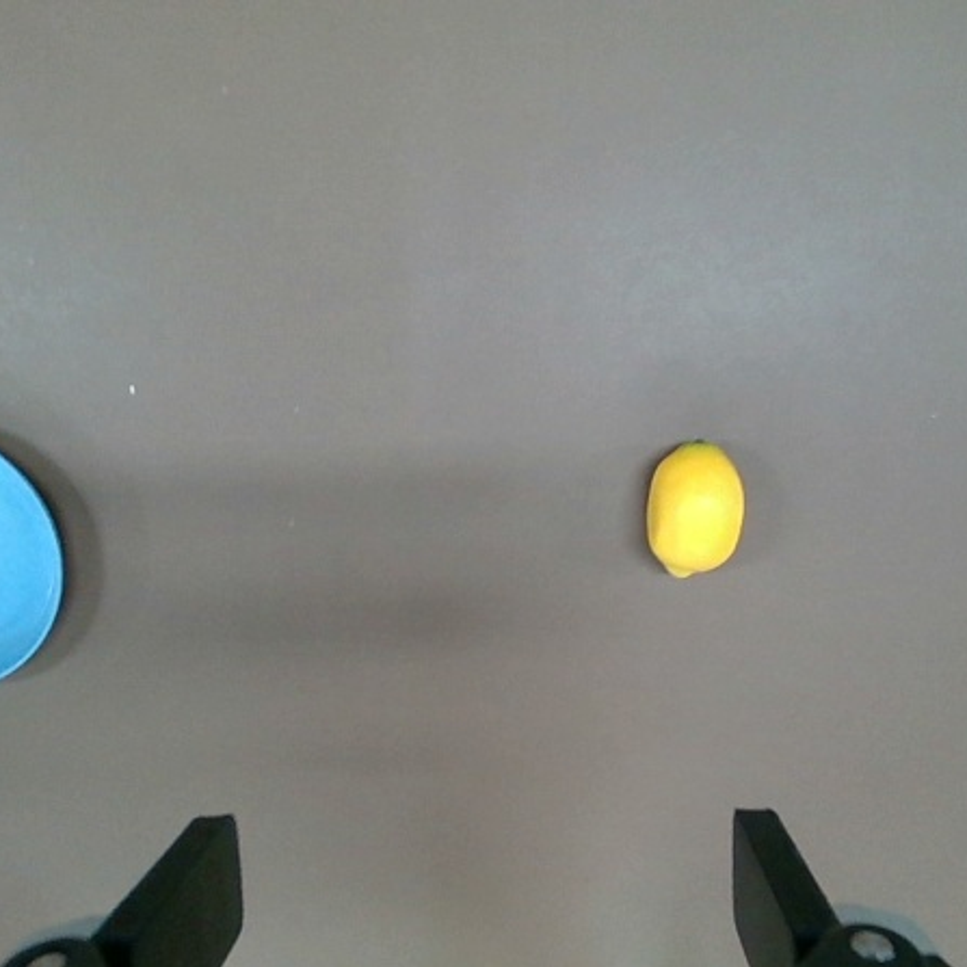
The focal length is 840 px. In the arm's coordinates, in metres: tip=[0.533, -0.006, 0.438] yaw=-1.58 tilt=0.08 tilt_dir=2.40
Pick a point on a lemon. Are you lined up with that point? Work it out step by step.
Lemon: at (697, 487)
Going straight down, the gripper lands at: (553, 499)
Error right in the picture ~ 0.093 m
Error up in the picture ~ 0.016 m
Picture right, in the arm's axes = (cos(yaw), sin(yaw)) = (cos(-1.58), sin(-1.58)) = (-0.009, -1.000)
Picture up, in the arm's axes = (-sin(yaw), cos(yaw)) = (1.000, -0.009)
Move = error right * picture right + error up * picture up = 0.093 * (-0.009, -1.000) + 0.016 * (1.000, -0.009) = (0.015, -0.093) m
New position = tip + move = (0.533, -0.006) + (0.015, -0.093) = (0.548, -0.099) m
Distance to move = sqrt(0.015**2 + (-0.093)**2) = 0.094 m
Lined up (within 0.02 m)? 0.094 >= 0.02, so no
